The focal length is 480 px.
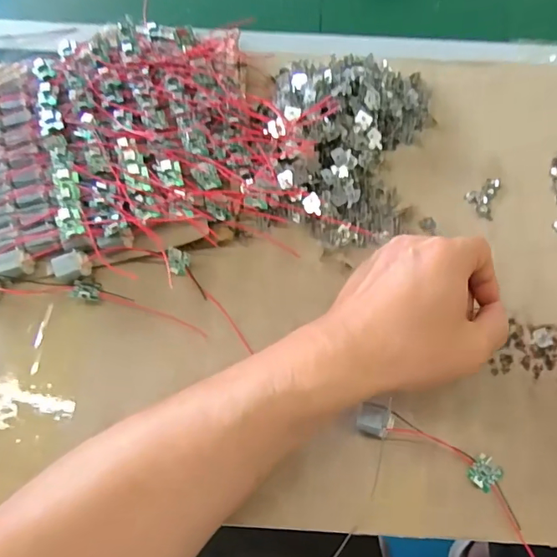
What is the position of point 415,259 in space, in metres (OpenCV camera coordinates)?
(0.076, -0.010, 0.264)

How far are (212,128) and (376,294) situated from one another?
0.216m

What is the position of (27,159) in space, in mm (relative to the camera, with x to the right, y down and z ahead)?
(-194, -92, 406)

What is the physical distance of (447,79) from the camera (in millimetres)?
432

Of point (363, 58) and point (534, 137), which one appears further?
point (363, 58)

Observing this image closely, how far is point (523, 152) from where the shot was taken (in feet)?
1.305

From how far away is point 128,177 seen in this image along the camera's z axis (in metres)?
0.380

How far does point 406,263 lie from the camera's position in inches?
10.51

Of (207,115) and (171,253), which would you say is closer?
(171,253)

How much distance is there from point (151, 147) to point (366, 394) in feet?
0.845

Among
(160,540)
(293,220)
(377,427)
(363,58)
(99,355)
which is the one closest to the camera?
(160,540)

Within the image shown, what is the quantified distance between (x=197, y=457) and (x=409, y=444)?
0.449 ft

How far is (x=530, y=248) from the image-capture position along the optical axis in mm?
360

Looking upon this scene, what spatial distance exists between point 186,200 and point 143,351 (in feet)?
0.374

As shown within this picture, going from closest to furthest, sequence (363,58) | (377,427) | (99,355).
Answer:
1. (377,427)
2. (99,355)
3. (363,58)

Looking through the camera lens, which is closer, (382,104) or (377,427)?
(377,427)

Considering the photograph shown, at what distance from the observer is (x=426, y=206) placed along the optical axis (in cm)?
38.3

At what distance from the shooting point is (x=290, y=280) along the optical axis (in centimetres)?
37.3

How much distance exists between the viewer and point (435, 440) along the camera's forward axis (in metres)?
0.298

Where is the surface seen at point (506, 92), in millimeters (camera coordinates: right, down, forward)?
(199, -162, 417)

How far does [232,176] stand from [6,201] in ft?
0.556

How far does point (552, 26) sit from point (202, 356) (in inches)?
49.62

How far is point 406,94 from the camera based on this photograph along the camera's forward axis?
0.429 metres
